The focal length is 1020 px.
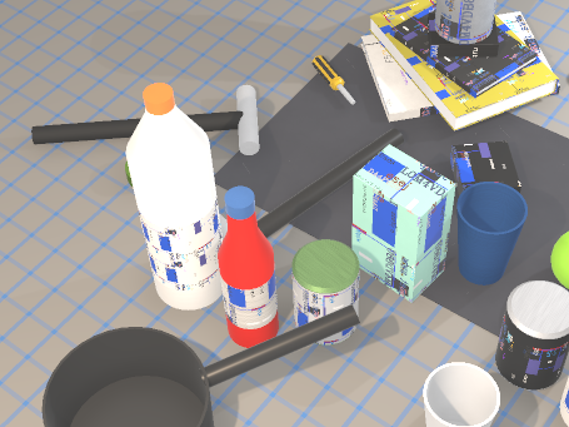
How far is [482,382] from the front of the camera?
104.2 cm

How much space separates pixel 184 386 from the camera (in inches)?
45.02

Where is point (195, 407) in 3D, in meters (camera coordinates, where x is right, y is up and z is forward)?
(-0.098, -0.214, 1.126)

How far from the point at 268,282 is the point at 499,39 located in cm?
55.6

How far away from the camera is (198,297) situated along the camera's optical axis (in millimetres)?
1198

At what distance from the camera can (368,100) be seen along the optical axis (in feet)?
4.70

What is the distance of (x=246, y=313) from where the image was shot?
3.686 ft

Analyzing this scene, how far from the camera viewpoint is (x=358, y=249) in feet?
4.00

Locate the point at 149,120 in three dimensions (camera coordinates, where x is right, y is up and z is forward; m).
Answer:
(-0.135, 0.092, 1.018)

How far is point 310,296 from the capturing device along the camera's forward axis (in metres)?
1.10

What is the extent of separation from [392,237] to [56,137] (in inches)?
19.93

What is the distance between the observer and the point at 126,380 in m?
1.15

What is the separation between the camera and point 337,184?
1309 mm

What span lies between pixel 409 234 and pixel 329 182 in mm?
209

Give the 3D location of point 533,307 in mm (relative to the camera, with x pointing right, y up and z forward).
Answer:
(258, -97, 1067)
